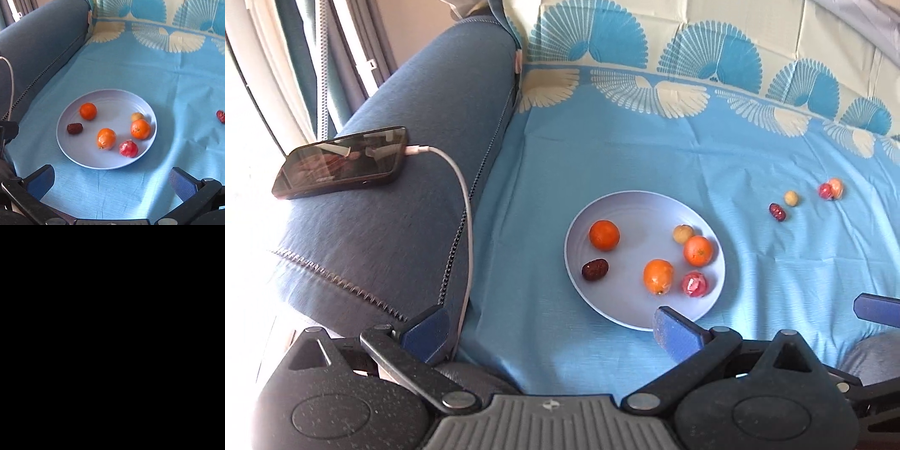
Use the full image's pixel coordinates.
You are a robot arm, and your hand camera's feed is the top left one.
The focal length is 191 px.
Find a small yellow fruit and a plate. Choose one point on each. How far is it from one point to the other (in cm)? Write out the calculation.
Small yellow fruit: pixel (137, 116), depth ~ 37.0 cm
Plate: pixel (76, 154), depth ~ 34.6 cm
Gap across the image ~ 13.5 cm
Depth gap = 37.0 - 34.6 = 2.4 cm
Straight-line distance = sqrt(gap across the image**2 + depth gap**2) = sqrt(13.5**2 + 2.4**2) = 13.7 cm
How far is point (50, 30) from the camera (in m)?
0.48
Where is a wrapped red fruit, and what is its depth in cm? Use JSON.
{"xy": [128, 148], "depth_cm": 32.2}
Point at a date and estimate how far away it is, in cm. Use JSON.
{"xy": [74, 128], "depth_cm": 37.1}
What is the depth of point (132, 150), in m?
0.32
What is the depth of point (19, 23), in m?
0.45
